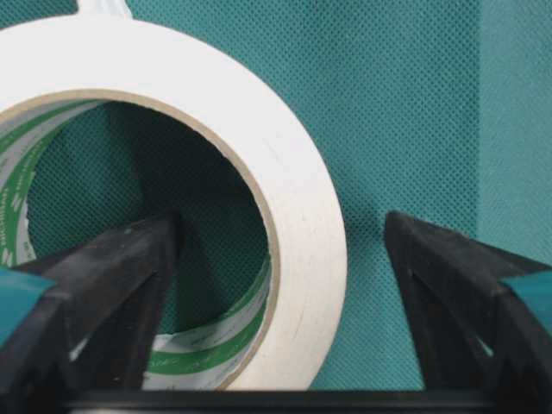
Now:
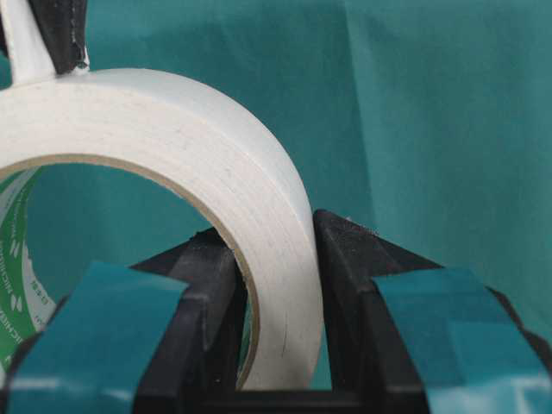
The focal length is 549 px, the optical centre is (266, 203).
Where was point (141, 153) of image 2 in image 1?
moved
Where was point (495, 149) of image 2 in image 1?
out of view
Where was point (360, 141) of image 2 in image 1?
[483, 138]
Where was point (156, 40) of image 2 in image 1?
out of view
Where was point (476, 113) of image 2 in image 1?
out of view
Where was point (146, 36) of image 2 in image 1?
out of view
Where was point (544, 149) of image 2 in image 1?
out of view
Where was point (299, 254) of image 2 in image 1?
moved
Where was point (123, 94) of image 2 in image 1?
moved
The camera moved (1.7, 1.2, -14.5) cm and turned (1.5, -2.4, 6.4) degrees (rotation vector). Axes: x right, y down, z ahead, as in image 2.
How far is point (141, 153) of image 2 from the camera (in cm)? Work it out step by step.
In image 1: it moved, so can't triangulate
Depth ≈ 10.9 cm
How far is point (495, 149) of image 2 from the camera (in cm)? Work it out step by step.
In image 1: out of view, so can't triangulate
Depth ≈ 30.9 cm
